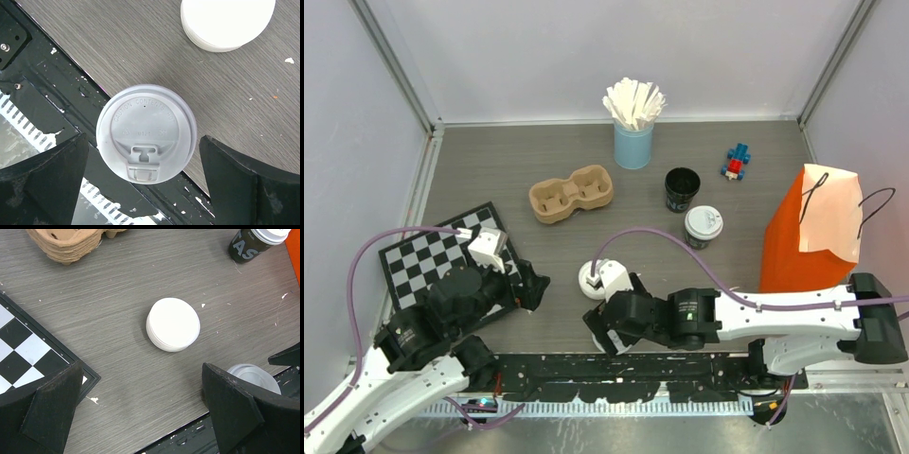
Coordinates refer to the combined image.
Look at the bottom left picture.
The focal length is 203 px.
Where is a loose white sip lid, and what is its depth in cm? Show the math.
Location: (251, 375)
Edge pixels: (233, 366), (278, 384)
Apparent size = √((278 − 233)² + (384 − 366)²) = 48 px
Physical size ≈ 6.8 cm
Distance from the camera = focal length × physical size ÷ apparent size = 203 × 6.8 ÷ 48 = 28.8 cm
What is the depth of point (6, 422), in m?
0.068
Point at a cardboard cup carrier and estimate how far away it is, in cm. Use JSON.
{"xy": [66, 243], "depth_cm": 28.9}
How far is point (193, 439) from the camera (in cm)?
34.5
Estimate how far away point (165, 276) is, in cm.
41.5
